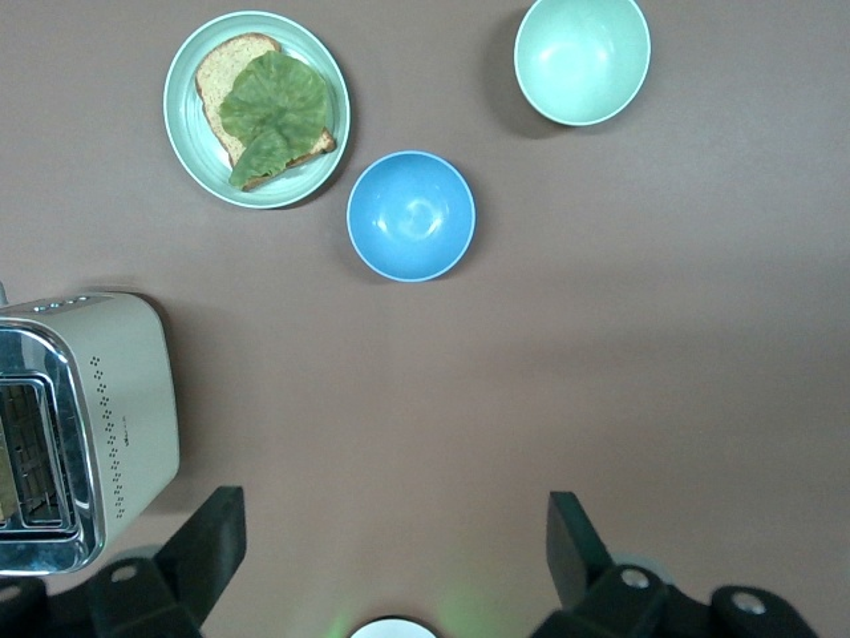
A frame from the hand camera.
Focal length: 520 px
**I need to know whether the blue bowl at [412, 205] is too wide for fingers that open to 10 inches. Is it? True or false?**
false

**In terms of the image's left and right, which way does the green bowl at [579, 49] go to reach the blue bowl at [412, 205]?**
left

**To head to the blue bowl at [412, 205], should the green bowl at [579, 49] move down or up in the image?**
down

